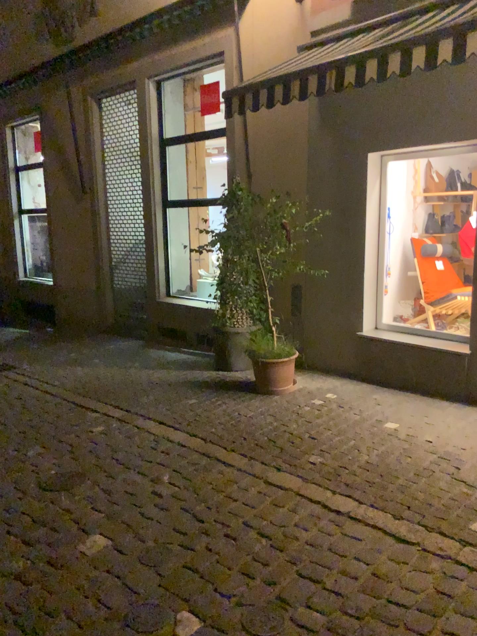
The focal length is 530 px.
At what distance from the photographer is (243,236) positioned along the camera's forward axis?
4.62 meters

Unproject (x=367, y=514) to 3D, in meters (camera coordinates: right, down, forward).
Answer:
(0.73, 1.13, 2.95)

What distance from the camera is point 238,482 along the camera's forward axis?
11.1ft

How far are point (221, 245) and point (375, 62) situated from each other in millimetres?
1894

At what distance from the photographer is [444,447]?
3654mm

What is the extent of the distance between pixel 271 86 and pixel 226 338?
87.1 inches

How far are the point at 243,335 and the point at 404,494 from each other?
7.42ft

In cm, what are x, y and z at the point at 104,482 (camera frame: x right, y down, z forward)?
(-86, 111, 342)

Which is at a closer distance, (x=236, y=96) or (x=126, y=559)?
(x=126, y=559)

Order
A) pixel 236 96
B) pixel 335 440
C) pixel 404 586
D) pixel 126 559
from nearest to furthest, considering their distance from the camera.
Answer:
pixel 404 586, pixel 126 559, pixel 335 440, pixel 236 96

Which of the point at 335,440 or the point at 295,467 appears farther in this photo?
the point at 335,440

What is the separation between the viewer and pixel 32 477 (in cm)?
350

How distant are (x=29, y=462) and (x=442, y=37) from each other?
152 inches

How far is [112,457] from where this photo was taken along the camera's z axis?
3.79 meters

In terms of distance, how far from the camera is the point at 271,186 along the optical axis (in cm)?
499

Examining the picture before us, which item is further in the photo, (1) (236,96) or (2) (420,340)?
(2) (420,340)

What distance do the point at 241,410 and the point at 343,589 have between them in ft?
7.63

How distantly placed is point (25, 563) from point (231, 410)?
2310 millimetres

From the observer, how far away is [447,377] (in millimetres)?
4660

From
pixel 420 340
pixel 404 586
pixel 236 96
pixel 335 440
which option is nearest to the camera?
pixel 404 586

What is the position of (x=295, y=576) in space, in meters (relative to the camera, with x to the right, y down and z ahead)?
(0.27, 1.23, 2.46)

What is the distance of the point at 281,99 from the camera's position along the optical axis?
13.4ft

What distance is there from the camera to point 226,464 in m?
3.63
